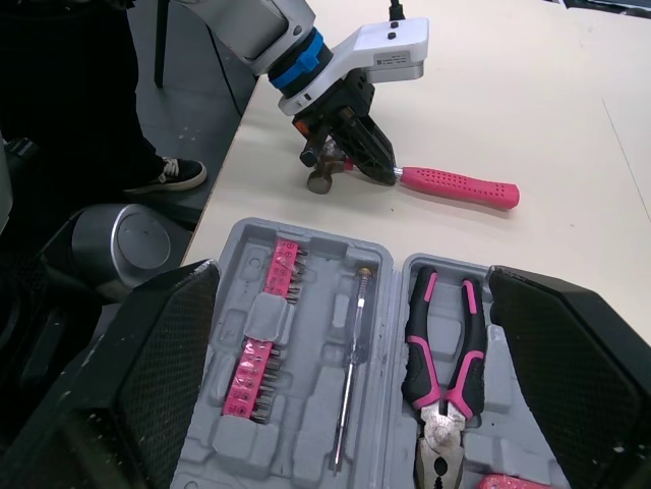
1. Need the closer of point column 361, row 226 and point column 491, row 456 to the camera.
Point column 491, row 456
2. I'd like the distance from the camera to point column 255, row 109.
40.1 centimeters
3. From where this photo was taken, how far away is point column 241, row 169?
35.2 centimeters
